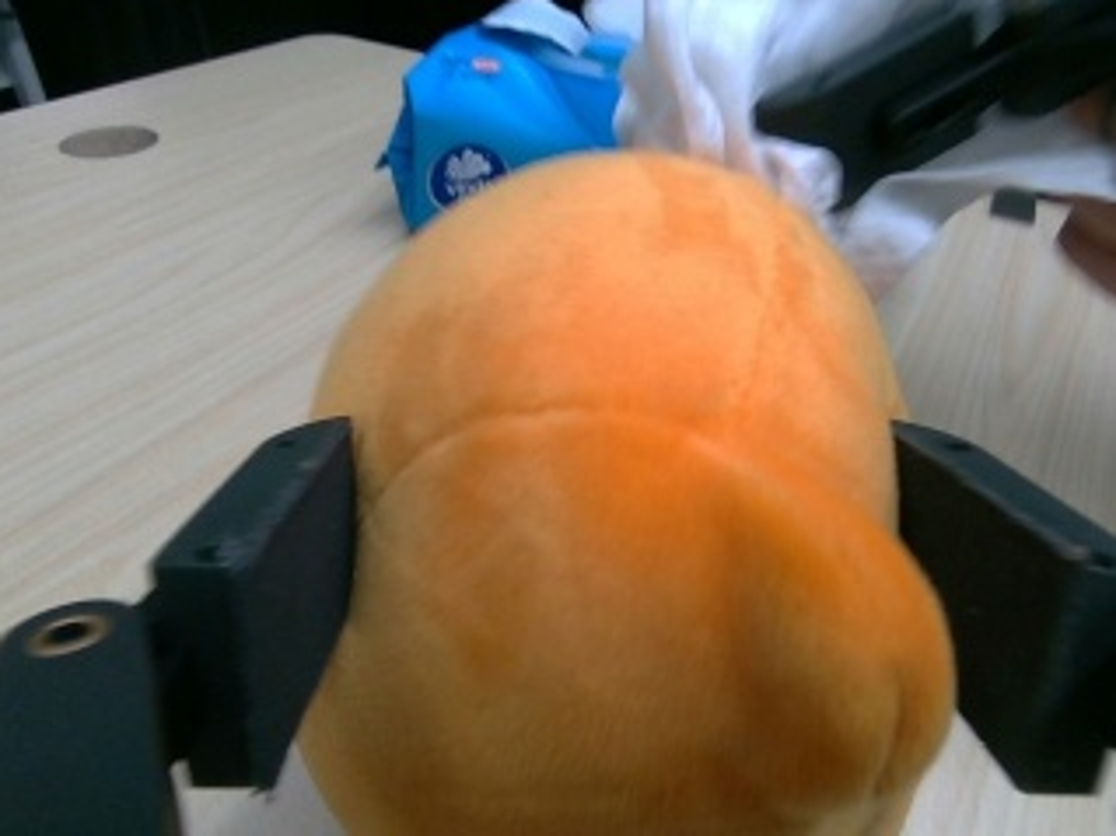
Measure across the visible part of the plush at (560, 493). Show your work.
Real span ≈ 6.1 cm
Endpoints: (362, 493), (893, 493)
Span in the image = 893 - 362 = 531 px
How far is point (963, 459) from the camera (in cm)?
8.5
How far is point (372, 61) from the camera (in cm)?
55.2
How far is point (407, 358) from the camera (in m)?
0.089
